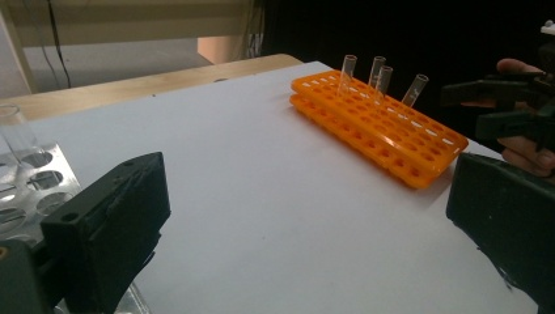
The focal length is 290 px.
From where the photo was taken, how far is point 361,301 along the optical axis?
23.5 centimetres

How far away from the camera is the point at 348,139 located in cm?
39.6

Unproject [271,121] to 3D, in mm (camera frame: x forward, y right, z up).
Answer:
(428, -9, 54)

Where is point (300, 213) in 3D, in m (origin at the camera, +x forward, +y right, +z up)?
(0.298, 0.024, -0.059)

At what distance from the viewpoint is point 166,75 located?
523mm

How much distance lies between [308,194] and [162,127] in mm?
204

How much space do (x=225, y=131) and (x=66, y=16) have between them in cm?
131.1

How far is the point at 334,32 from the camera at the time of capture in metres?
1.32

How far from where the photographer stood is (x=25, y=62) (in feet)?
4.02

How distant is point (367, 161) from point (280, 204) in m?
0.16

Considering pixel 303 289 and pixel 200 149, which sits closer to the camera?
pixel 303 289

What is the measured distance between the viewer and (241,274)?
0.23 metres

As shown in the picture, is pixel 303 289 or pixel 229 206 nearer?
pixel 303 289

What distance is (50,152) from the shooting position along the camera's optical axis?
0.660ft

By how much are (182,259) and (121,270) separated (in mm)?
182

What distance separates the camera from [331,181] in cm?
34.6

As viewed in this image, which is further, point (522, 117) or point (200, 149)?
point (200, 149)

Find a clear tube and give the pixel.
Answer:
(15, 134)
